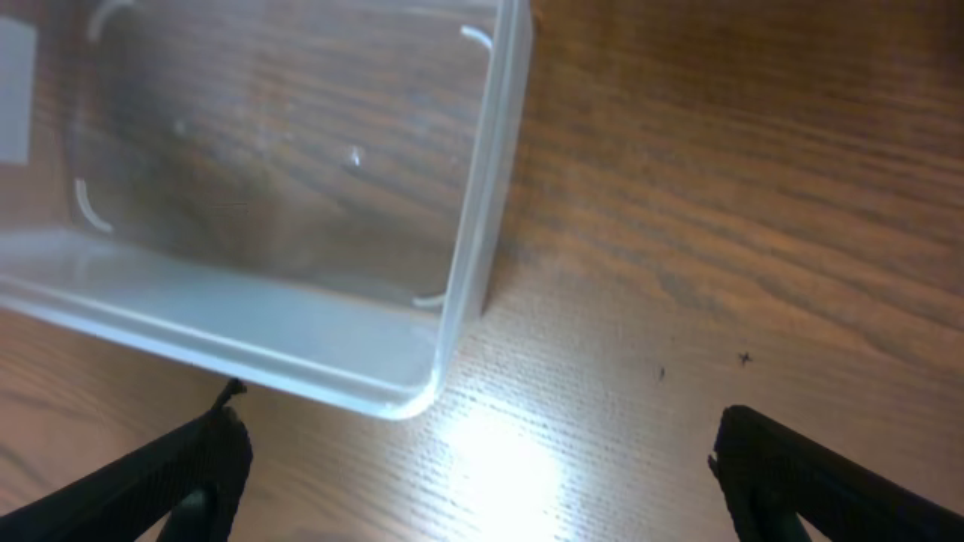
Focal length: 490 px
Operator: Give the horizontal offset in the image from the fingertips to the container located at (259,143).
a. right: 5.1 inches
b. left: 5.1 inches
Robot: b
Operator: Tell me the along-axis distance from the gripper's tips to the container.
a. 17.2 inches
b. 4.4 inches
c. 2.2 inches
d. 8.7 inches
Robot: d
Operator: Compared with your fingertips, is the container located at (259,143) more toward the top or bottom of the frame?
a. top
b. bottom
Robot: a
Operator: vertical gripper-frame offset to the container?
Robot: Up: 0.7 inches
